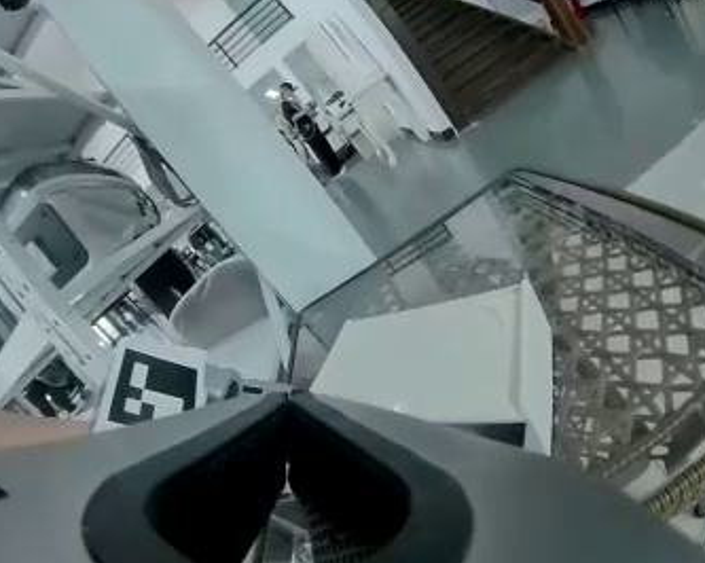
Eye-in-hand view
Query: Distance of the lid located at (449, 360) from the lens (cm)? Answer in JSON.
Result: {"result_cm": 30.1}
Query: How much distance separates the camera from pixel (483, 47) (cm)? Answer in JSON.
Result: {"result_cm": 246.9}
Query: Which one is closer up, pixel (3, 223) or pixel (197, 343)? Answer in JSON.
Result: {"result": "pixel (3, 223)"}
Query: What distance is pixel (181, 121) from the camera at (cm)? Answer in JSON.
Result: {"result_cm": 57.4}
